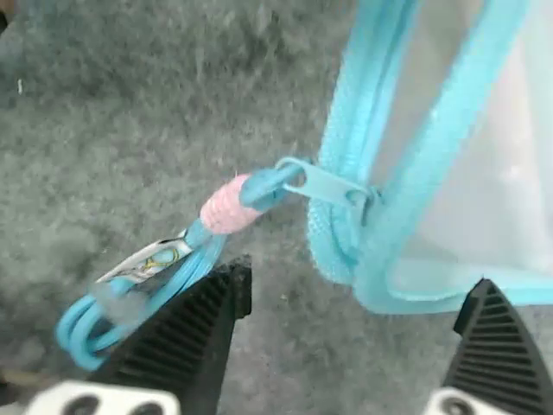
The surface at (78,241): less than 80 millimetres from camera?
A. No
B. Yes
A
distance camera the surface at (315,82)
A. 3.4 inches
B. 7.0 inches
B
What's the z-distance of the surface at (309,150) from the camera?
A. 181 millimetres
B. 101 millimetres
A
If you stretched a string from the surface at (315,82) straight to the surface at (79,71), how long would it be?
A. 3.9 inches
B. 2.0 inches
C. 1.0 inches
A
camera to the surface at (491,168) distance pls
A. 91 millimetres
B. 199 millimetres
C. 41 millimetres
B
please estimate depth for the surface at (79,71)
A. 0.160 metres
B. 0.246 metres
A
